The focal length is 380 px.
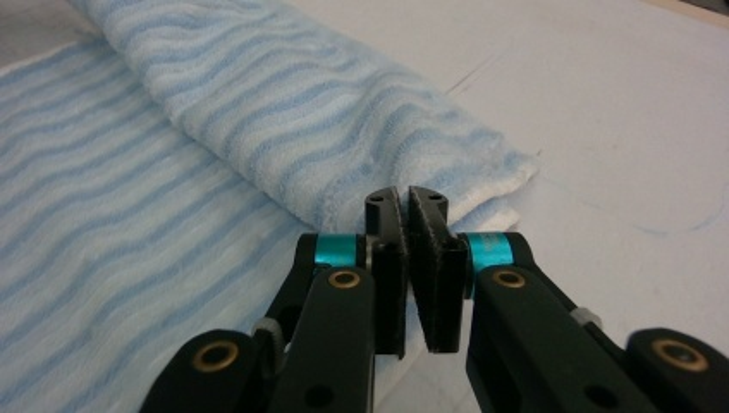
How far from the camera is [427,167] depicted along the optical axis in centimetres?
14.5

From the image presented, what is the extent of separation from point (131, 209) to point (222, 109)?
0.06 metres

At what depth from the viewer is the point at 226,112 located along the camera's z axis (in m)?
0.18

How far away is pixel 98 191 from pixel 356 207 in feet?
0.40

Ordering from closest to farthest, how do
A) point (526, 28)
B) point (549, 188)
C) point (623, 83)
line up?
point (549, 188) < point (623, 83) < point (526, 28)

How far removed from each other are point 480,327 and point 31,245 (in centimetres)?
17.6

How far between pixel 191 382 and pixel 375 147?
12.7 cm

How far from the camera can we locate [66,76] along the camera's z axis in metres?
0.21

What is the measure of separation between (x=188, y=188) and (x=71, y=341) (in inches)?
2.80

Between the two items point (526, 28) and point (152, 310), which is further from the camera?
point (526, 28)

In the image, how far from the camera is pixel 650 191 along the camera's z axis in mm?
169

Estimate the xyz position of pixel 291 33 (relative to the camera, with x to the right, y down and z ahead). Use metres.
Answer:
(-0.042, -0.100, 0.216)

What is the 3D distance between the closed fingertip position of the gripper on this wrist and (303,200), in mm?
45

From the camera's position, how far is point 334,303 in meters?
0.06

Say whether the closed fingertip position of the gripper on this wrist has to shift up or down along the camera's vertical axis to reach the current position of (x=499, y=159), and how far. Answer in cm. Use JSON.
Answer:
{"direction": "up", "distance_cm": 2.8}

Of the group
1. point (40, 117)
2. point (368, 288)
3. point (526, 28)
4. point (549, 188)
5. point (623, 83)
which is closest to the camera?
point (368, 288)

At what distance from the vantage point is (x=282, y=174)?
15.5 cm

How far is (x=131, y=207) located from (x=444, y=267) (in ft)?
0.48

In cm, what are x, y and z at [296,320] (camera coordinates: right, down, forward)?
(-1.3, 2.2, 7.2)

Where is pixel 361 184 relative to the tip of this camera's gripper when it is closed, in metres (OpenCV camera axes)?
(-0.010, -0.015, 0.032)

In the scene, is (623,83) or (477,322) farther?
(623,83)

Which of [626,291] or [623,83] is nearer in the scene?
[626,291]

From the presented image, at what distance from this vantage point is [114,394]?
120 millimetres

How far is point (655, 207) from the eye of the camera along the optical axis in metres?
0.16

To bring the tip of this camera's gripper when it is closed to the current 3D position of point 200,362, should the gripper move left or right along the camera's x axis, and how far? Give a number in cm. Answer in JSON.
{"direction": "left", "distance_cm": 3.2}

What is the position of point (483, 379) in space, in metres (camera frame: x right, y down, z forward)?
(0.022, 0.032, 0.069)

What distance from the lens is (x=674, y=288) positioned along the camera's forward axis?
0.14m
